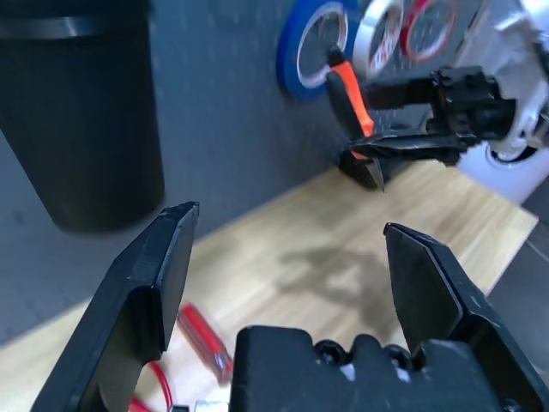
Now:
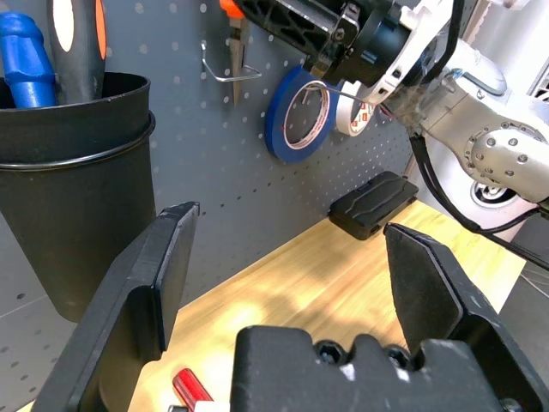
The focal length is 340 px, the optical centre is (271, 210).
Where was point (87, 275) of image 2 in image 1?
[80, 183]
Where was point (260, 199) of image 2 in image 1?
[268, 140]
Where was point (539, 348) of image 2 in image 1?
[534, 312]
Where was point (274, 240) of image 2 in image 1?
[281, 187]
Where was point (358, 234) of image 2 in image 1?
[368, 186]
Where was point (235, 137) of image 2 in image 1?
[244, 66]
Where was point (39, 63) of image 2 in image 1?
out of view
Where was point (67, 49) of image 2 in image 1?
out of view
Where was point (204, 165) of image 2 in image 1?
[210, 94]
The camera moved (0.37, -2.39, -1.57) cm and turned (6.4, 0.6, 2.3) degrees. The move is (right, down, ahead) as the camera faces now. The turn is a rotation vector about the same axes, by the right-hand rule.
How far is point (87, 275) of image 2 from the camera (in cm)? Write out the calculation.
Same point in image 1: (80, 183)
Lens distortion: small
Corrected for the turn = (80, 183) rotated by (-6.4, -0.6, -2.3) degrees = (75, 229)
Shift in y = 229 - 275 = -46 px
Pixels from centre = 229 - 210 = 19 px
Depth = (focal length * move down - pixels from centre * move ahead) / shift = (340 * (-2.39) - 19 * (-1.57)) / (-46) = (-812.6 - (-29.83)) / (-46) = -782.77 / (-46) = 17.0 cm
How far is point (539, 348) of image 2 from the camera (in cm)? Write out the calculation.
Same point in image 1: (534, 312)
Lens distortion: small
Corrected for the turn = (534, 312) rotated by (-6.4, -0.6, -2.3) degrees = (543, 343)
Shift in y = 343 - 348 = -5 px, too small to triangulate
Estimated depth ≈ 108.9 cm
